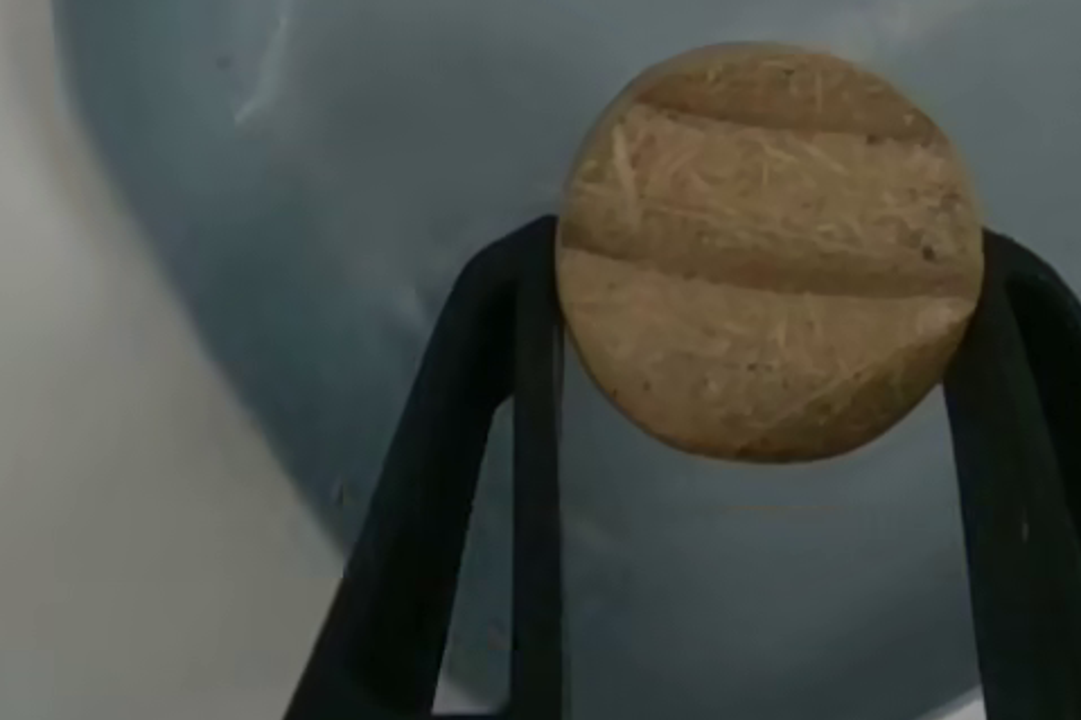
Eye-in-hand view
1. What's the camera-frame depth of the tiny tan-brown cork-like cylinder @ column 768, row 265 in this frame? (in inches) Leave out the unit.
4.5
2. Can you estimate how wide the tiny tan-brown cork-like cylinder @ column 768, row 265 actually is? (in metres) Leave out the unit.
0.034
